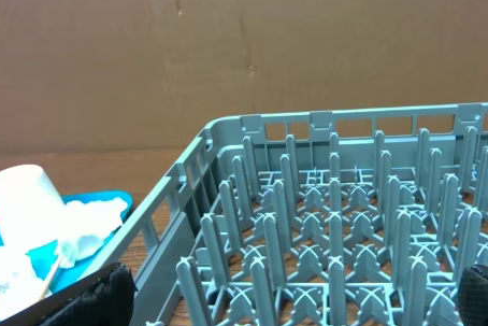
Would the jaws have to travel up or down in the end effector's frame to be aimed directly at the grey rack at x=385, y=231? down
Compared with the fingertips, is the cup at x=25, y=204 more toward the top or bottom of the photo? Top.
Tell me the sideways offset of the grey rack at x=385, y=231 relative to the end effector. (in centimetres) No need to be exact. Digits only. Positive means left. -9
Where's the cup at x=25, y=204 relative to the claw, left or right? left
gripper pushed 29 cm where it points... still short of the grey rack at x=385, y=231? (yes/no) No.
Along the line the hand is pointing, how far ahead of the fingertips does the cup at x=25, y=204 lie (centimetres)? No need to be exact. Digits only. 26
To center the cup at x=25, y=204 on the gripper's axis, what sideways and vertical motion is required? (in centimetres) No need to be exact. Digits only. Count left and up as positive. (31, -14)
